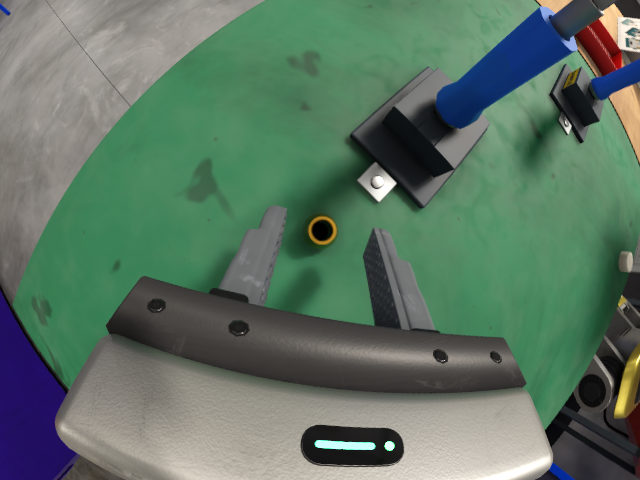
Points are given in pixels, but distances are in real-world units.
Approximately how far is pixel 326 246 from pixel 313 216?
0.022 meters

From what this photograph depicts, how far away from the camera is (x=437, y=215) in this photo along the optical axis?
0.209 meters

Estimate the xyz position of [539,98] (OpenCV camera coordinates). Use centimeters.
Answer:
(26.3, -17.0, 22.5)

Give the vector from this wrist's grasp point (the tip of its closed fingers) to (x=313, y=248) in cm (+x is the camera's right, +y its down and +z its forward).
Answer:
(-0.8, 1.0, 4.6)

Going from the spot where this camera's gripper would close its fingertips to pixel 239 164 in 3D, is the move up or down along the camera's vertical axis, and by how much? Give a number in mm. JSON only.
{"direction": "up", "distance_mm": 52}

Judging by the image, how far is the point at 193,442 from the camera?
0.033 meters

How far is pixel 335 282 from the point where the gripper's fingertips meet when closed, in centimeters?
6.0

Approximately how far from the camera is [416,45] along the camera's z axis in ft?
0.683

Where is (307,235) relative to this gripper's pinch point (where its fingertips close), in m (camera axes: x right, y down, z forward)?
(-0.012, 0.001, 0.025)

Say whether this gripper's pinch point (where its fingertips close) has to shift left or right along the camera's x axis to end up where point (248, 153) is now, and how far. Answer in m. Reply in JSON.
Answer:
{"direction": "left", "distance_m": 0.057}

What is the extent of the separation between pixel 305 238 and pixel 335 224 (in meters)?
0.022

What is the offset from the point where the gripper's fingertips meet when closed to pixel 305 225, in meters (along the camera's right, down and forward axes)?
(-0.013, -0.006, 0.030)

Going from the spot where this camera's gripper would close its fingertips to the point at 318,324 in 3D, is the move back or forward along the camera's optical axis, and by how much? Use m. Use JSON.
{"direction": "back", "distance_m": 0.088}

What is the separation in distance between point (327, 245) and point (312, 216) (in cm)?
2.2

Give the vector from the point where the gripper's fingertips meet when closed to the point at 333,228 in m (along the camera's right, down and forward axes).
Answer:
(0.005, -0.003, 0.024)

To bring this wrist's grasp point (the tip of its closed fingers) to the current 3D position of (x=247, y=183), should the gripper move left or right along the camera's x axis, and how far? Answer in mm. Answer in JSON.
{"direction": "left", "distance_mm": 57}

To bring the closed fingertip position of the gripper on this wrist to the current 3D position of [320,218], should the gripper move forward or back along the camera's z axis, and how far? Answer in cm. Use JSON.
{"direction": "forward", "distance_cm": 2.3}

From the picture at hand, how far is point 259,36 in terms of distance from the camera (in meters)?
0.194

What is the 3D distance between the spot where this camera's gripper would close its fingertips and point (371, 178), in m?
0.071

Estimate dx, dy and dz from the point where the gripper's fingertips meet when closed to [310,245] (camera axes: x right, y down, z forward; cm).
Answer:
(-1.0, 0.8, 3.4)
